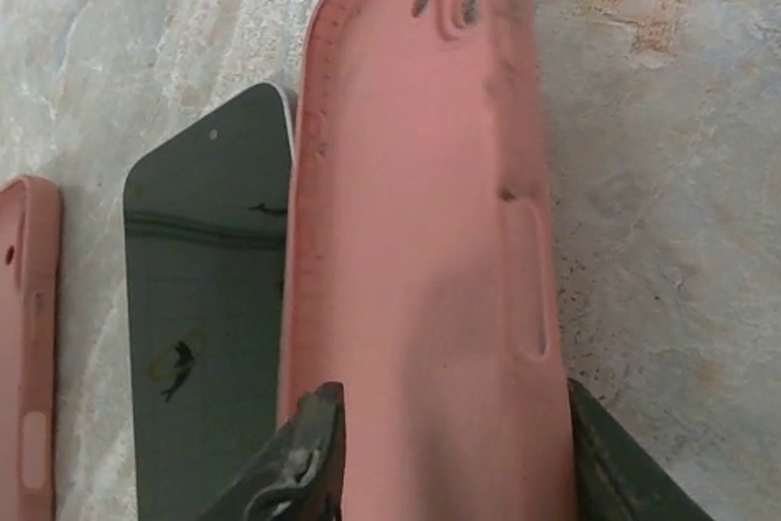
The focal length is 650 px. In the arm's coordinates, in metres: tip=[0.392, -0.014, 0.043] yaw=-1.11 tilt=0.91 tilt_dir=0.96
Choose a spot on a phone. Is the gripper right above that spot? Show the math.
Phone: at (207, 327)
Where the gripper would land: (450, 415)
Offset right in the picture ≈ -0.086 m
Offset up in the picture ≈ 0.018 m
Picture right, in the arm's axes = (cos(yaw), sin(yaw)) = (cos(-1.11), sin(-1.11)) = (0.445, -0.896)
Picture up, in the arm's axes = (-sin(yaw), cos(yaw)) = (0.896, 0.445)
Move = offset right × picture right + offset up × picture up = -0.086 × (0.445, -0.896) + 0.018 × (0.896, 0.445) = (-0.022, 0.085) m
Goal = tip + move = (0.392, -0.014) + (-0.022, 0.085) = (0.370, 0.071) m
Length of the move = √((-0.022)² + 0.085²) = 0.088 m
Lined up (within 0.02 m)? 0.088 ≥ 0.02, so no
